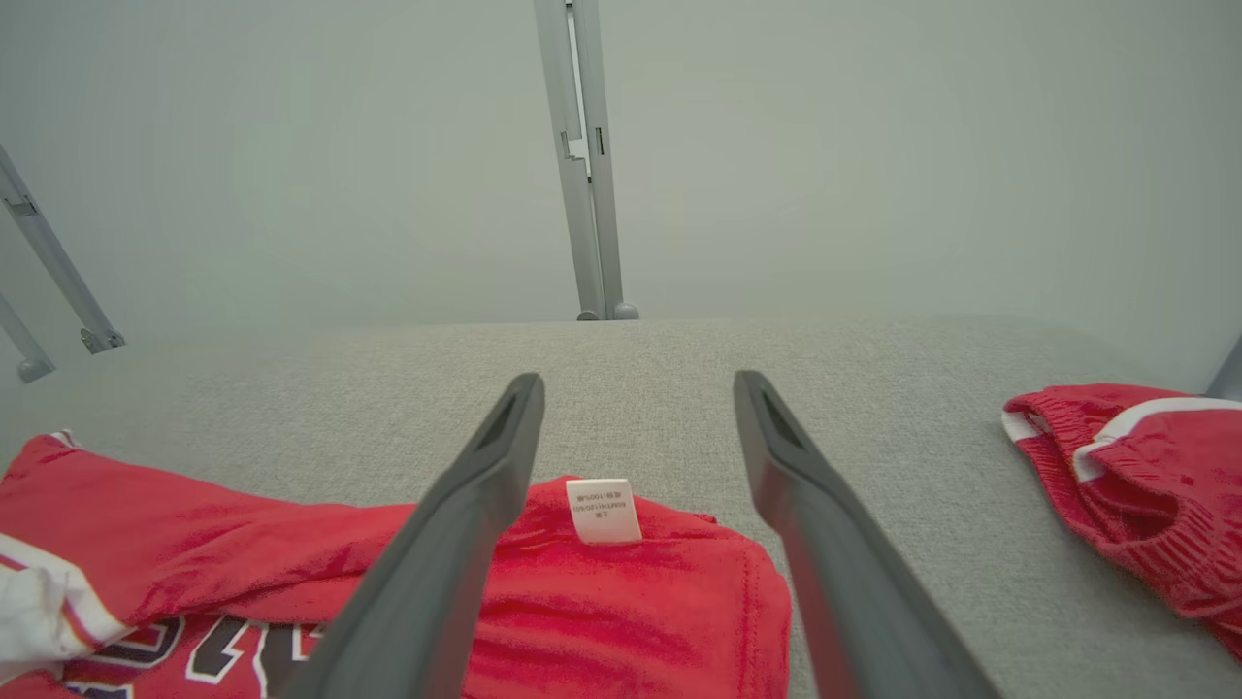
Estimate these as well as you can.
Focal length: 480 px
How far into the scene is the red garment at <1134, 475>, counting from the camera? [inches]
7.6 in
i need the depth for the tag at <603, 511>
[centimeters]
19.5 cm
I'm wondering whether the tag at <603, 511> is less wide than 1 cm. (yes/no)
no
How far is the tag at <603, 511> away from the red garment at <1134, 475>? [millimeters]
227 mm
